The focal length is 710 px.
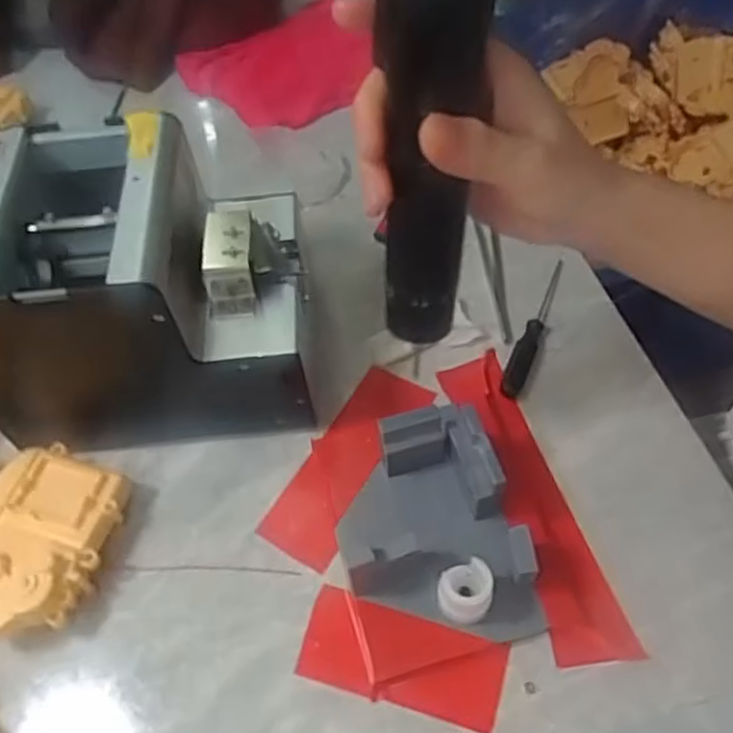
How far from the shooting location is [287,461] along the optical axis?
42.8 cm

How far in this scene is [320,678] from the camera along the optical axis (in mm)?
359

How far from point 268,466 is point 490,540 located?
0.137 metres

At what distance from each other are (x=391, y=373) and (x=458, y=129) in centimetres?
22.0

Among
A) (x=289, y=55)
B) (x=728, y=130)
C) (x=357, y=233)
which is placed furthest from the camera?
(x=728, y=130)

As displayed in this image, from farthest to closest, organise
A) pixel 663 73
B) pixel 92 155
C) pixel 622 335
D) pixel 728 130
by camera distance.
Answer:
pixel 663 73 > pixel 728 130 > pixel 622 335 > pixel 92 155

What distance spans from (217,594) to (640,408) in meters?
0.268

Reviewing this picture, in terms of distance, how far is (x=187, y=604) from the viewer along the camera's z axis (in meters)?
0.384

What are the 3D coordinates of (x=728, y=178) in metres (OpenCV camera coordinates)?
(0.353, -0.184, 0.697)

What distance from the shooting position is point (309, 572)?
1.276ft

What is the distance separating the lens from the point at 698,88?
77.0 cm

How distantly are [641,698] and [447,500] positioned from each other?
13.3 centimetres

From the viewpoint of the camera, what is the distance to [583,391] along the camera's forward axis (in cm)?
44.0

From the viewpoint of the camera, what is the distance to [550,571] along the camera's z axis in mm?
368

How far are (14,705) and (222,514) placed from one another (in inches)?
5.45

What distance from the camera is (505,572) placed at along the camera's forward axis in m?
0.371

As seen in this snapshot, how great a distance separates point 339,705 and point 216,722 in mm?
60

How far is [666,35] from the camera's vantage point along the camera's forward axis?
819 millimetres

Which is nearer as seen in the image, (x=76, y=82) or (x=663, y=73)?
(x=76, y=82)

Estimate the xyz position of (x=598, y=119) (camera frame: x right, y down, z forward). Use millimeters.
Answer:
(265, -282, 815)

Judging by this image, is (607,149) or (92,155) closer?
(92,155)

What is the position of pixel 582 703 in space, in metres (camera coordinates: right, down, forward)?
(0.104, 0.163, 0.344)
